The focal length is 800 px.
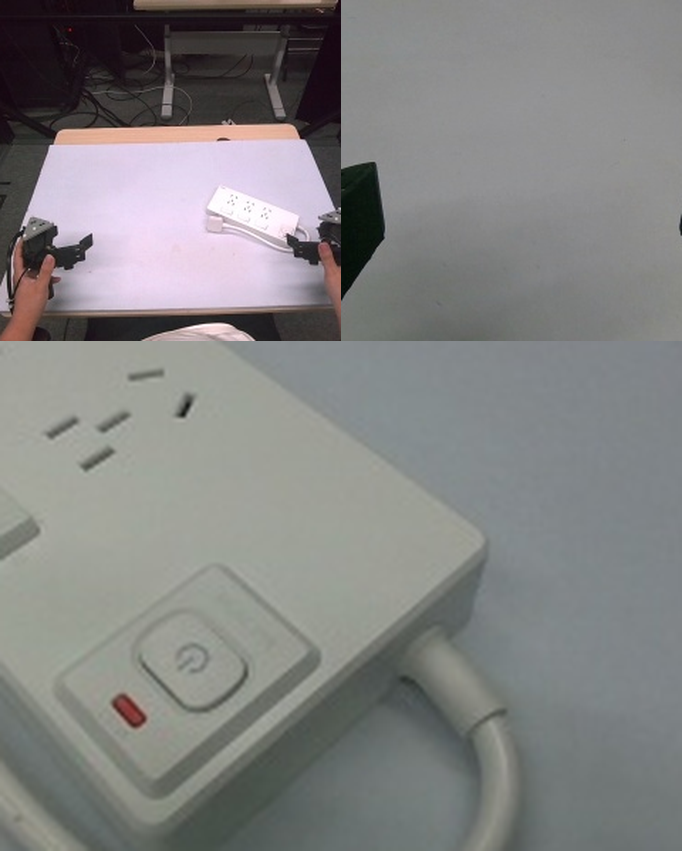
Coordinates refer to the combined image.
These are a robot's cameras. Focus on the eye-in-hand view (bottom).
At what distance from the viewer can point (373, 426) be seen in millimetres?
207

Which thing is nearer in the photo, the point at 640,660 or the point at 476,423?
the point at 640,660

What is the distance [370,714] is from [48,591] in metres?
0.067

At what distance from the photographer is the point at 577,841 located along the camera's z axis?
0.150 meters

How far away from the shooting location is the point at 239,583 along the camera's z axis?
0.478ft

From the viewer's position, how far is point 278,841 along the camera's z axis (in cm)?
14.5

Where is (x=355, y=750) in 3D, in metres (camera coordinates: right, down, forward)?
(0.003, 0.030, 0.156)

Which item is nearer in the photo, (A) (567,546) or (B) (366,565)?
(B) (366,565)

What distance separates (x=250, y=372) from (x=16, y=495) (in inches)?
2.33

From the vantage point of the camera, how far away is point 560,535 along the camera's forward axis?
0.191 meters

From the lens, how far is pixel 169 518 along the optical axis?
15.4cm

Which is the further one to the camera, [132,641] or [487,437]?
[487,437]

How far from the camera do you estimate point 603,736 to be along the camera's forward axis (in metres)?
0.163

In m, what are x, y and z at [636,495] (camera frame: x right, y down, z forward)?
(0.071, -0.024, 0.200)

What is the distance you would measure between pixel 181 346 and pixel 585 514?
103mm

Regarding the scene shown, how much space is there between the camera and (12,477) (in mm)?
158

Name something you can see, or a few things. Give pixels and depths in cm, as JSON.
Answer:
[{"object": "round power button", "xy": [198, 663], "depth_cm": 13.4}, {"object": "strip", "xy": [96, 458], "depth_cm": 16.2}]
